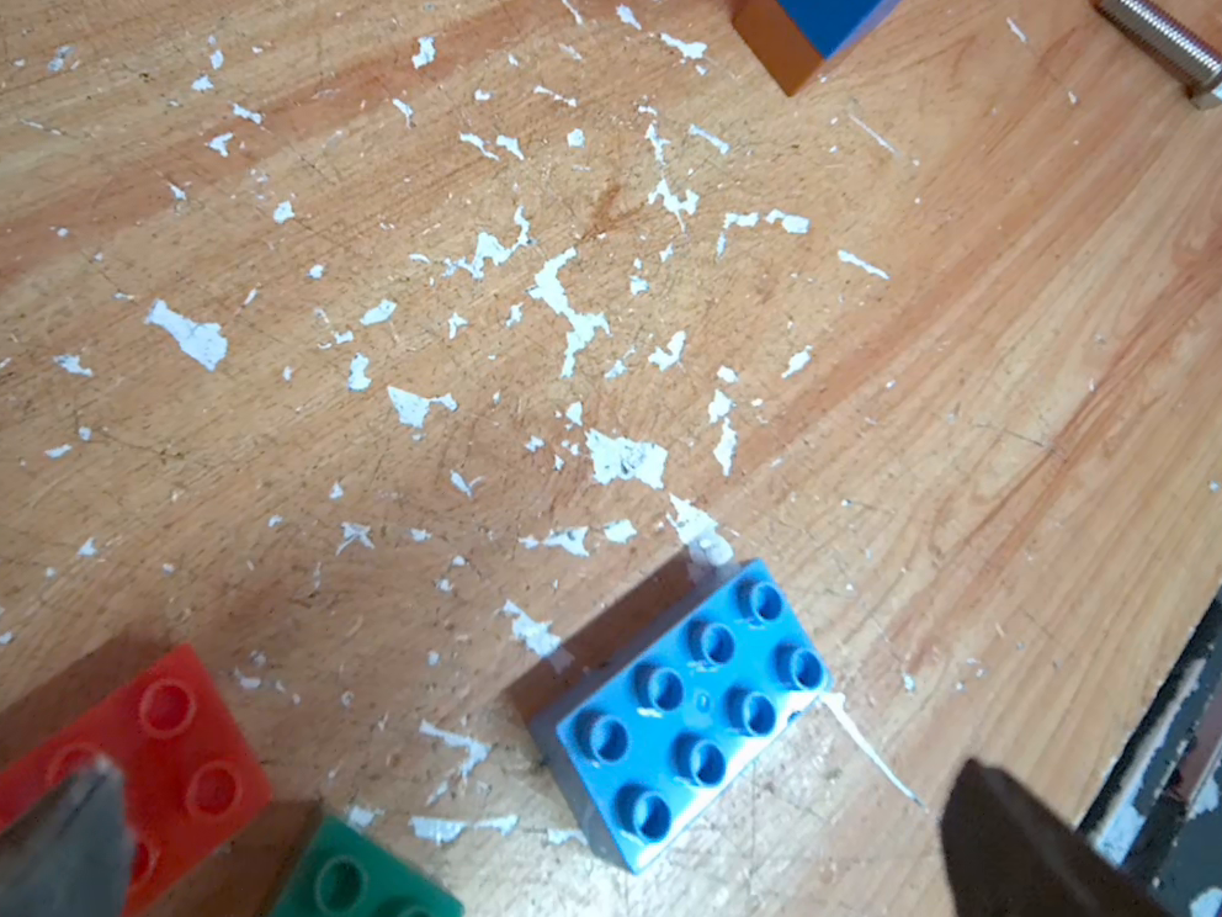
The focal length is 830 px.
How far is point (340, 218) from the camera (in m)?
0.215
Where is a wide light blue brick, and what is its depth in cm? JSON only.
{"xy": [671, 719], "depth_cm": 17.9}
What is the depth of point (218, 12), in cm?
22.4
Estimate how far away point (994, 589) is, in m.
0.242
